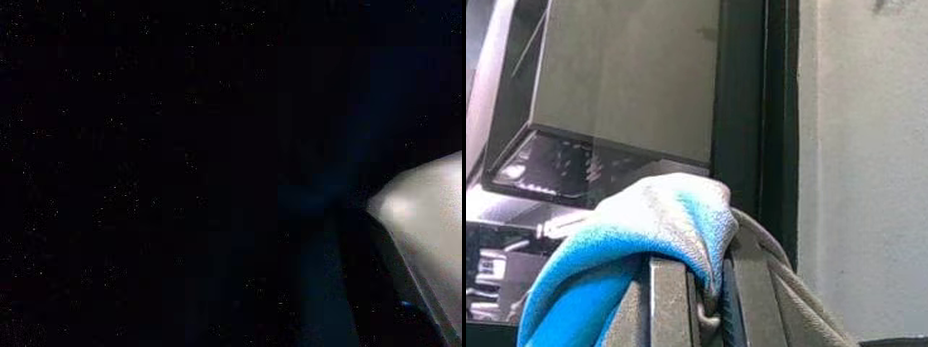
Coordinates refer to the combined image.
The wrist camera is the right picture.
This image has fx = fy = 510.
Would the spot at pixel (826, 115) be farther from the viewpoint than the spot at pixel (694, 206)? (yes/no)
=> yes
farther from camera: the spot at pixel (773, 154) or the spot at pixel (613, 228)?
=> the spot at pixel (773, 154)
which one closer to camera, the spot at pixel (680, 11) or the spot at pixel (761, 263)?
=> the spot at pixel (761, 263)
Roughly how far is the spot at pixel (773, 154) from the spot at pixel (826, 115) in the actual scene?
=> approx. 0.107m
How far apart are the spot at pixel (613, 228) and the spot at pixel (671, 207) in real space, point to point?
=> approx. 0.013m
Please estimate how far the spot at pixel (761, 263) lies from the spot at pixel (694, 206).
=> approx. 0.018m
